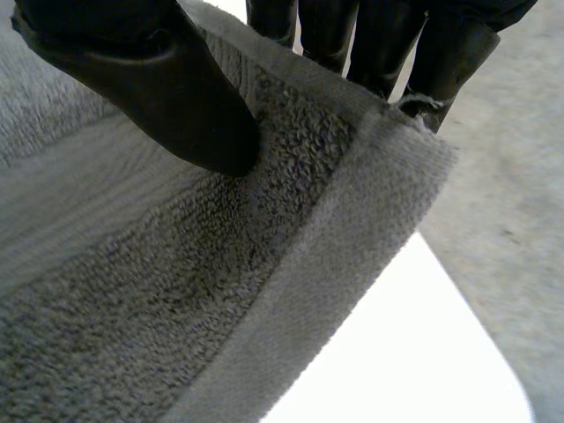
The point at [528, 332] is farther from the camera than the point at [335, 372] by 8.4 inches.
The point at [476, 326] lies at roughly 20.6 inches from the camera.
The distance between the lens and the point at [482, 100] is 19.4 inches.
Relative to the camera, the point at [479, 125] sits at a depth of 19.7 inches.
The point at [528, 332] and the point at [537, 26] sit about 17.0 inches from each other.
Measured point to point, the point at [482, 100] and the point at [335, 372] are 16.9 inches apart.
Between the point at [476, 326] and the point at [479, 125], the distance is 11.8 inches.
